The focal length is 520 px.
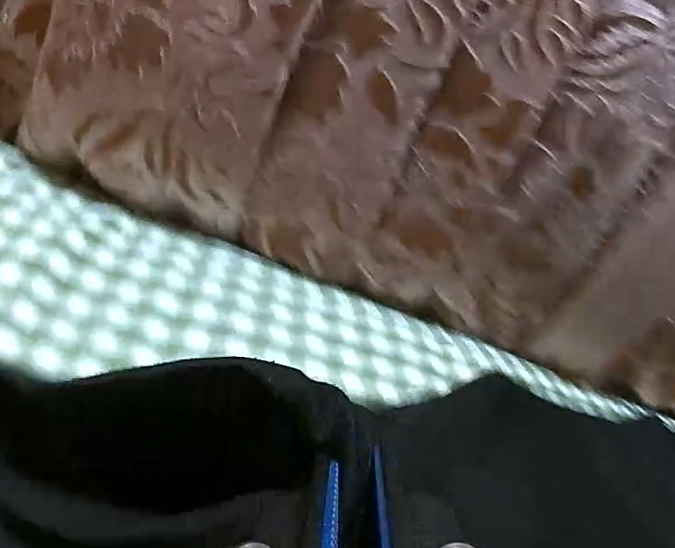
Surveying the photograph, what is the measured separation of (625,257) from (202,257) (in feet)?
1.279

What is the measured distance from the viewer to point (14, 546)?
172 mm

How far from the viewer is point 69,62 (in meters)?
0.360

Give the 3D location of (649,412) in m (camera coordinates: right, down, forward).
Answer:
(0.424, 0.180, 0.605)

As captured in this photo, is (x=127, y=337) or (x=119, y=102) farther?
(x=119, y=102)

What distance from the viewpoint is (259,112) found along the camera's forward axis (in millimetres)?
395

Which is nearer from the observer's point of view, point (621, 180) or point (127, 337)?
point (127, 337)

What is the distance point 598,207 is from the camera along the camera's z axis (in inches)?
17.50

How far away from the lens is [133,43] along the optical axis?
35.2 centimetres

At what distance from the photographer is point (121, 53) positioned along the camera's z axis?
0.356 meters

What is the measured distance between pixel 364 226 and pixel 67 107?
0.920 ft

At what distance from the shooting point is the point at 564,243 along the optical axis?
1.545 ft

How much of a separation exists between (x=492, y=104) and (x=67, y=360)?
13.84 inches

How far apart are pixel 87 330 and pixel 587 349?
0.494 m

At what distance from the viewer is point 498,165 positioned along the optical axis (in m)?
0.409

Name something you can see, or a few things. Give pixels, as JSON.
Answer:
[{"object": "black pants", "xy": [185, 439]}]

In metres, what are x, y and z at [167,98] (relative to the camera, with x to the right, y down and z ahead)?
(-0.133, -0.139, 0.382)

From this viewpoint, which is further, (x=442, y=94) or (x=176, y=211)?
(x=176, y=211)
